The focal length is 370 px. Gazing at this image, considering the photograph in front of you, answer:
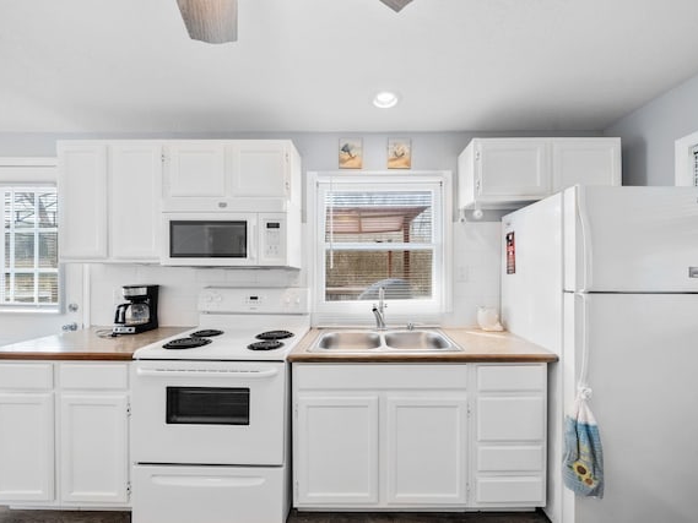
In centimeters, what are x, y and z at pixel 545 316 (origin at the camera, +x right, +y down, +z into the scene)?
(105, 30, 201)

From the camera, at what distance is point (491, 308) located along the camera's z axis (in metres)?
2.66

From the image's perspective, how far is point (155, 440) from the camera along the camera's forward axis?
1.85 meters

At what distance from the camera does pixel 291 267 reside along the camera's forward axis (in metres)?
2.46

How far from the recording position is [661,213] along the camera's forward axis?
1710 mm

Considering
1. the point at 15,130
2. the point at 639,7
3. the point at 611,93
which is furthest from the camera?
the point at 15,130

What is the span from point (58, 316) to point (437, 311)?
2.81 m

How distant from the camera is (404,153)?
2697mm

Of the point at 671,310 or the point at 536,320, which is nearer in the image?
the point at 671,310

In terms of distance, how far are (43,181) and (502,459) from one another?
3.53 meters

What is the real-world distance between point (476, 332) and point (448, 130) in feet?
4.77

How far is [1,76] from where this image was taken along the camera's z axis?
1935 mm

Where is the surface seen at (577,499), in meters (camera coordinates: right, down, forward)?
(1.05, 1.10, 1.73)

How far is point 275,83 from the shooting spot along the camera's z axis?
2.05 meters

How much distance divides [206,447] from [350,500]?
792 millimetres

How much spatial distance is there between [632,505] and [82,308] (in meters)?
3.48

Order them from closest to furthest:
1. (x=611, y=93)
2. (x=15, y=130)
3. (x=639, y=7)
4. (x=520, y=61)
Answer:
(x=639, y=7), (x=520, y=61), (x=611, y=93), (x=15, y=130)

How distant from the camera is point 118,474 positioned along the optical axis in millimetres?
1898

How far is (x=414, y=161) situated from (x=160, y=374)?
2.13 metres

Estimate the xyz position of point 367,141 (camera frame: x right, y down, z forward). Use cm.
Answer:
(13, -88, 270)

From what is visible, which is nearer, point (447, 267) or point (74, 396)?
point (74, 396)

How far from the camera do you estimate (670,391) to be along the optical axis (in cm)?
172
